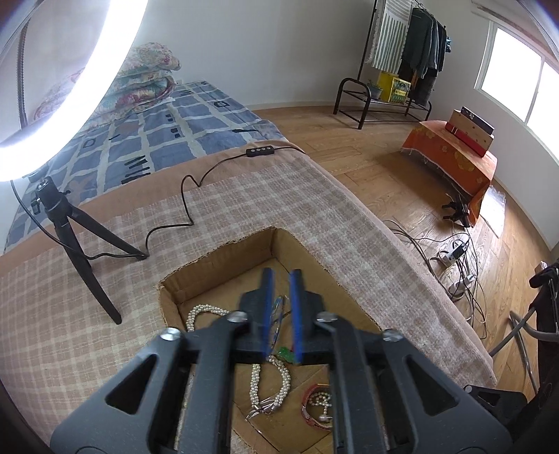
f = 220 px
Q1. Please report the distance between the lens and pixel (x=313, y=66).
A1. 149.2 cm

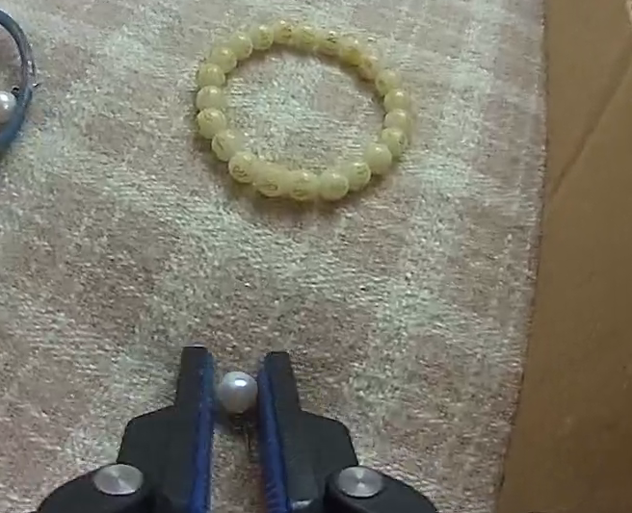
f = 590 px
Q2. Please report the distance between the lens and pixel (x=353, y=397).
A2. 12.3 cm

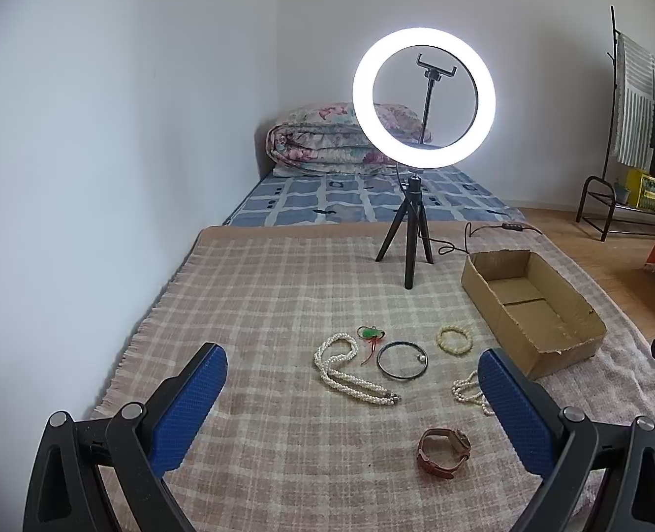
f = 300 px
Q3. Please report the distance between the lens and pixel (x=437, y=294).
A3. 52.7 cm

